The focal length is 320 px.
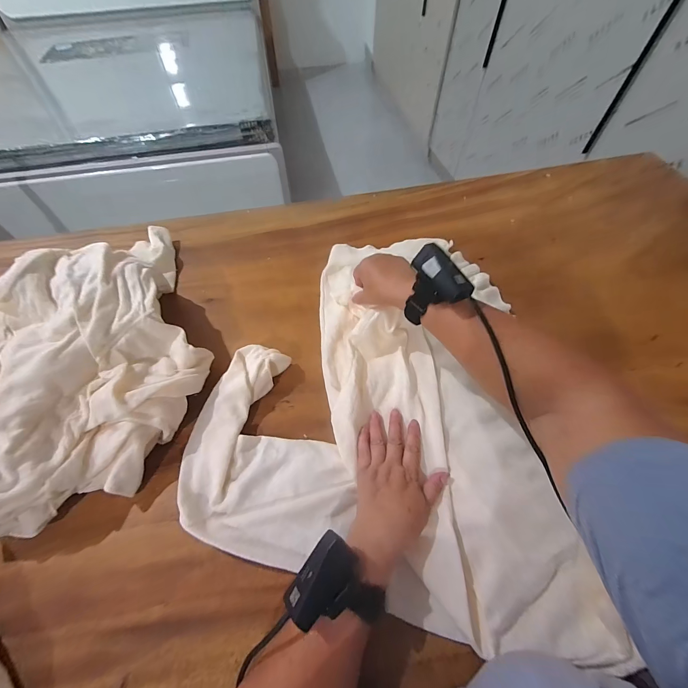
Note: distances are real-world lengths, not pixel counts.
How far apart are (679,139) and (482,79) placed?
2.731ft

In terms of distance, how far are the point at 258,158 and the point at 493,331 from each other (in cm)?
133.8

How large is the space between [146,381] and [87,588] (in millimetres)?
226

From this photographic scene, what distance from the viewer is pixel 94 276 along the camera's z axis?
0.40 metres

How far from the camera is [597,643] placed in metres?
0.29

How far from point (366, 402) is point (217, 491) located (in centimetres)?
21.5

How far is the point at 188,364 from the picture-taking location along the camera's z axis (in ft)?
1.35

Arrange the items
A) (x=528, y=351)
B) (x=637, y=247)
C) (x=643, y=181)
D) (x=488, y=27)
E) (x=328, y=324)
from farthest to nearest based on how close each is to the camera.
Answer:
1. (x=488, y=27)
2. (x=643, y=181)
3. (x=637, y=247)
4. (x=328, y=324)
5. (x=528, y=351)

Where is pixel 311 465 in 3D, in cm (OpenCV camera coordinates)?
(-4.2, 15.3, 39.2)

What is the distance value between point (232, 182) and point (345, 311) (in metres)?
1.14

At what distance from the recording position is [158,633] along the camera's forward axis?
303 millimetres

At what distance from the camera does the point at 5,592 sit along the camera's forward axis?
31.8 cm

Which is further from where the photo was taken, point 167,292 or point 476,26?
point 476,26

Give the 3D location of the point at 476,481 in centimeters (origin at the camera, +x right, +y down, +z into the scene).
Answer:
(15.8, 16.5, 38.0)

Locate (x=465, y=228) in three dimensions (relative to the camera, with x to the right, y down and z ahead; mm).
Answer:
(245, -234, 655)

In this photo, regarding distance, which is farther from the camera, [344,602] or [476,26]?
[476,26]

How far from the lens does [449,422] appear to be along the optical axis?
16.66 inches

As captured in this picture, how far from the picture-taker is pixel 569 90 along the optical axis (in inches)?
37.21

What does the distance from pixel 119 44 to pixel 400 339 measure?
2421mm

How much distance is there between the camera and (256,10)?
1927 millimetres

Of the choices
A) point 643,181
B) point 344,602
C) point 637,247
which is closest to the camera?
point 344,602

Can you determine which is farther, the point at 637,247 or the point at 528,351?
the point at 637,247

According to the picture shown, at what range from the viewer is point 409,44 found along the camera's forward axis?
1817 millimetres
